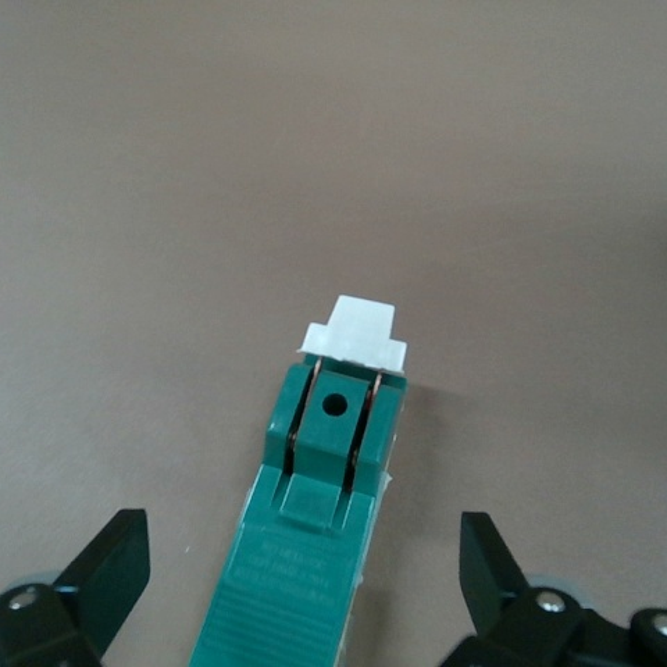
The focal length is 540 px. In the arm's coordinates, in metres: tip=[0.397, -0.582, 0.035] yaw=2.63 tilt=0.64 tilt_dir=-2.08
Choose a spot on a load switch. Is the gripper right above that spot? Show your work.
Load switch: at (313, 544)
Where the gripper would land: (307, 554)
Offset right in the image ≈ 0.003 m
Offset up in the image ≈ 0.004 m
Image right, in the arm's axes = (cos(yaw), sin(yaw)) = (cos(2.63), sin(2.63)) = (-0.872, 0.490)
Image up, in the arm's axes = (-sin(yaw), cos(yaw)) = (-0.490, -0.872)
Move = offset right × image right + offset up × image up = 0.003 × (-0.872, 0.490) + 0.004 × (-0.490, -0.872) = (-0.005, -0.002) m
Target = tip + move = (0.397, -0.582) + (-0.005, -0.002) = (0.392, -0.584) m
Distance to move = √((-0.005)² + (-0.002)²) = 0.005 m
Lined up (within 0.02 m)? 0.005 < 0.02, so yes
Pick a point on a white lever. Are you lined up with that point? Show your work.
White lever: at (355, 332)
Where the gripper would land: (307, 554)
Offset right in the image ≈ 0.019 m
Offset up in the image ≈ 0.075 m
Image right, in the arm's axes = (cos(yaw), sin(yaw)) = (cos(2.63), sin(2.63)) = (-0.872, 0.490)
Image up, in the arm's axes = (-sin(yaw), cos(yaw)) = (-0.490, -0.872)
Move = offset right × image right + offset up × image up = 0.019 × (-0.872, 0.490) + 0.075 × (-0.490, -0.872) = (-0.053, -0.056) m
Target = tip + move = (0.397, -0.582) + (-0.053, -0.056) = (0.344, -0.638) m
Distance to move = √((-0.053)² + (-0.056)²) = 0.077 m
Lined up (within 0.02 m)? 0.077 ≥ 0.02, so no
